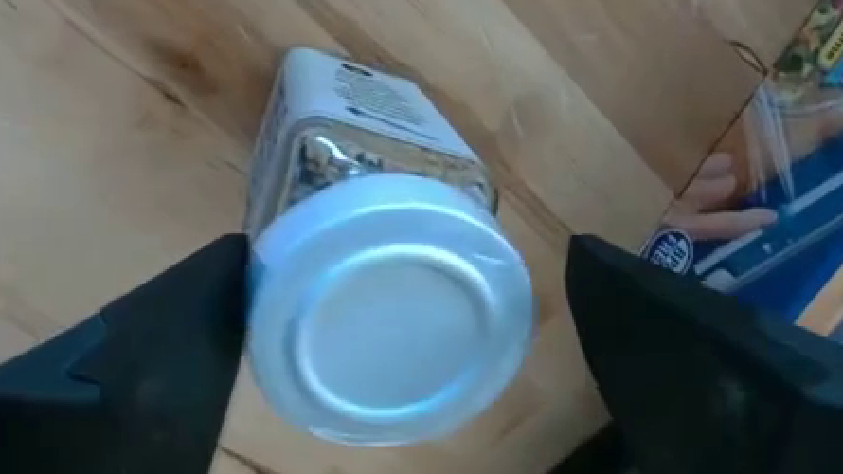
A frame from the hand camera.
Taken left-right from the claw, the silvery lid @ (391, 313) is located 0.2 inches to the left.
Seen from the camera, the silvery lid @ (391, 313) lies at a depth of 3.6 inches.
